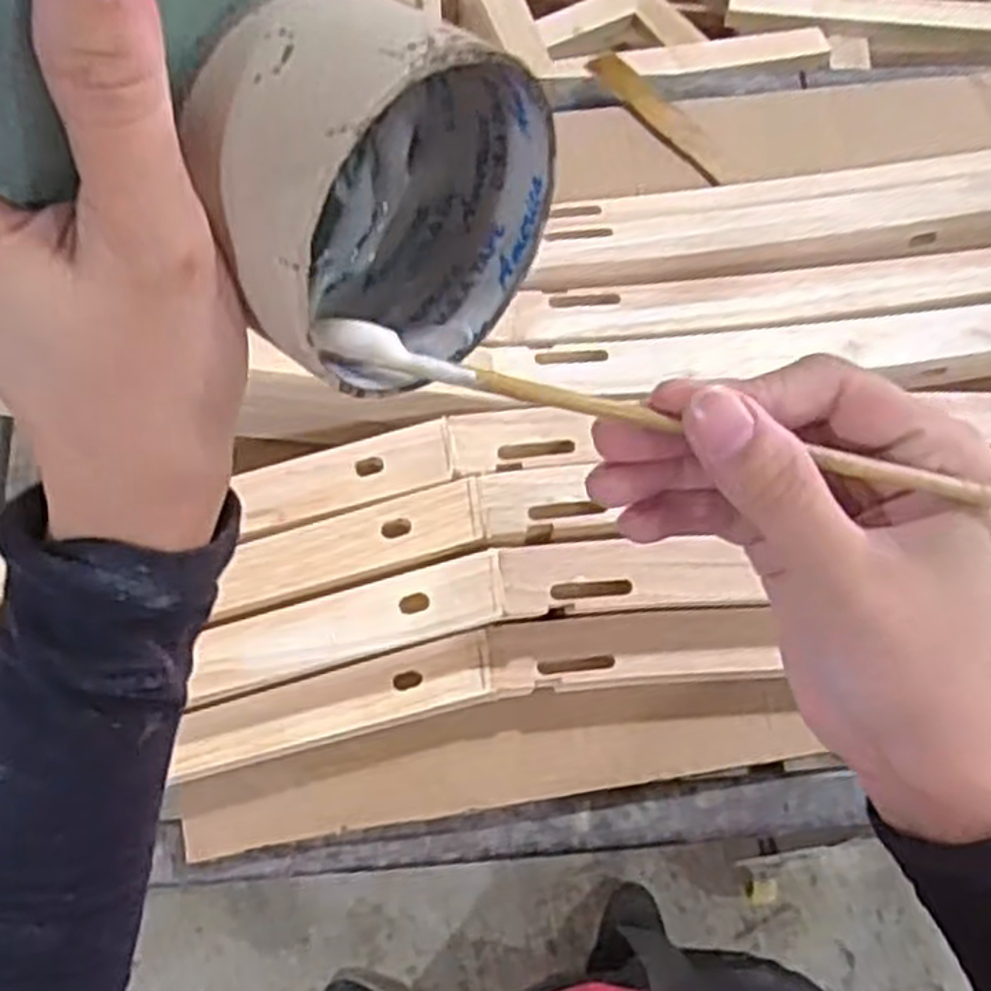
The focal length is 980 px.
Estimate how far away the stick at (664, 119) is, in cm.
88.5
